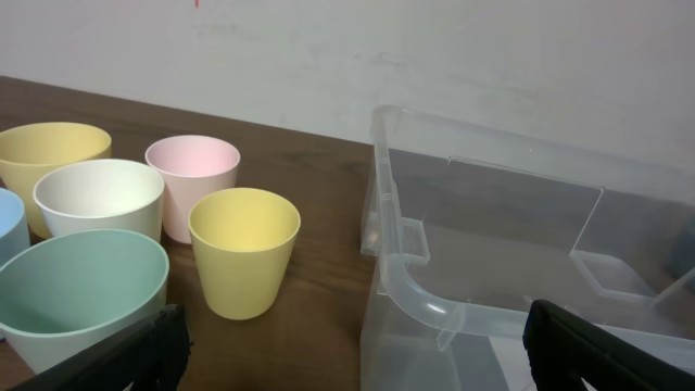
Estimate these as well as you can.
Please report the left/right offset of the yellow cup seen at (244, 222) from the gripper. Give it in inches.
3.4 in left, roughly.
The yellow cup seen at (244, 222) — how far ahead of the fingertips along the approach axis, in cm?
18.3 cm or so.
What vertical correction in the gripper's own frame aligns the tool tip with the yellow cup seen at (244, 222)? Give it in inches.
Move the gripper 3.0 in down.
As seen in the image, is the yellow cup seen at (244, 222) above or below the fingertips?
The yellow cup seen at (244, 222) appears above the fingertips in the image.
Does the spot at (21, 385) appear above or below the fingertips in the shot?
The spot at (21, 385) appears below the fingertips in the shot.
